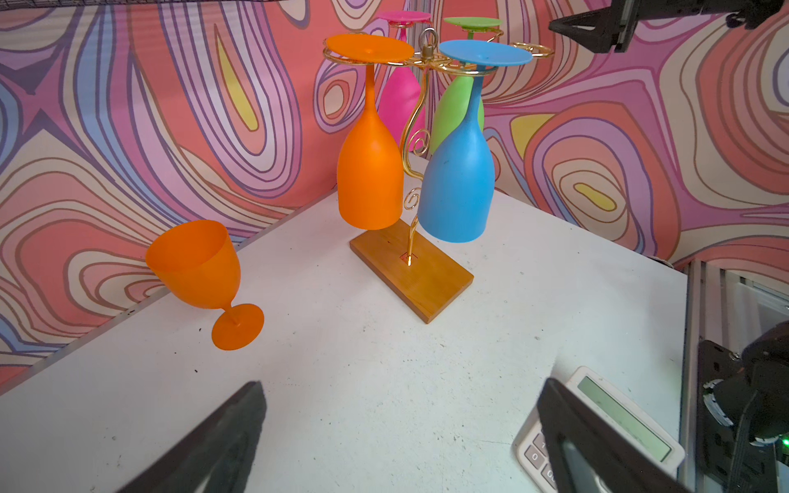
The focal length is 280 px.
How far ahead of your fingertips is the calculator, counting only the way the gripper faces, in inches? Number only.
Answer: 6.5
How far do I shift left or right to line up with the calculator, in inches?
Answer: 10.1 to the right
